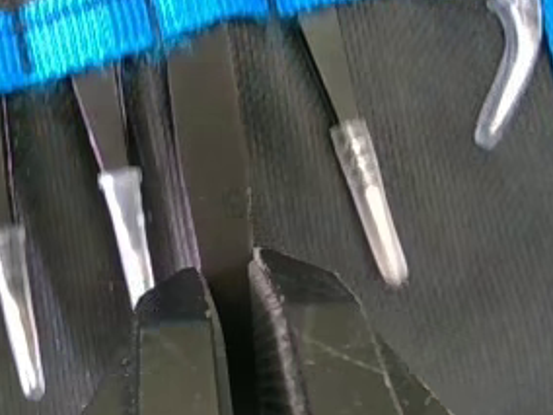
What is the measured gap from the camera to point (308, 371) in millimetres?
70

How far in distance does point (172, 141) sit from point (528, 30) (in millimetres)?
58

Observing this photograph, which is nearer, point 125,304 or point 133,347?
point 133,347

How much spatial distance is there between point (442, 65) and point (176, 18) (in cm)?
4.2

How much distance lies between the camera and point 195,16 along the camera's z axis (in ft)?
0.38

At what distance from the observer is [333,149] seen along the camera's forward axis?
0.394ft

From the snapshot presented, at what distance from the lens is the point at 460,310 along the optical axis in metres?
0.12

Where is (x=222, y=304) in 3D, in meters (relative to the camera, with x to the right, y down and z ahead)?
(-0.007, 0.012, 0.098)

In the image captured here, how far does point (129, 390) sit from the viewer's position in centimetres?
7.0

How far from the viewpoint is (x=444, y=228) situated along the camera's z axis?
122mm

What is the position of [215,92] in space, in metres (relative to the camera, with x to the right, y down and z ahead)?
(-0.009, -0.017, 0.115)

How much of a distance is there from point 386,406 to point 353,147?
0.06 m

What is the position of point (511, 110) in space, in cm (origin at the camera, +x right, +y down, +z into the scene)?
(3.5, -1.5, 12.5)

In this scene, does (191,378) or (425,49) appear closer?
(191,378)

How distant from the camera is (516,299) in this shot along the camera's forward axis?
12.3 centimetres

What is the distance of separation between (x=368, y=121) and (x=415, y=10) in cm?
1.9

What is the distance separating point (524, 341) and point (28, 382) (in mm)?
75

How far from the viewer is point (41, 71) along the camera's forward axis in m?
0.11

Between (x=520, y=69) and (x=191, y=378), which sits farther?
(x=520, y=69)

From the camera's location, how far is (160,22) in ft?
0.38

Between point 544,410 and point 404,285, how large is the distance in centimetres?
2.8
